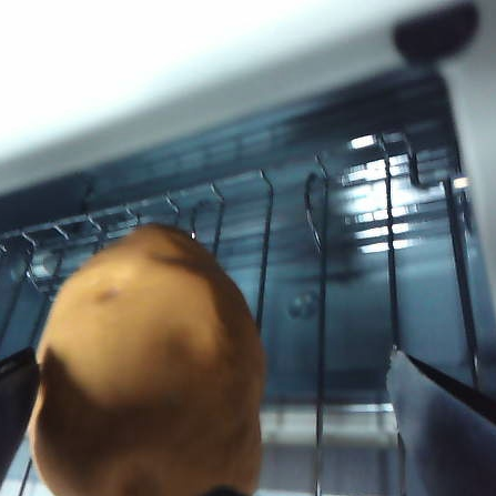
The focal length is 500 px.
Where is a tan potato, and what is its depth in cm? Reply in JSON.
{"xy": [143, 424], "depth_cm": 10.8}
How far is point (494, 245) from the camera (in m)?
0.110
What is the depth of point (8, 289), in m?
0.317
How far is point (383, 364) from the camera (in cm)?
21.7
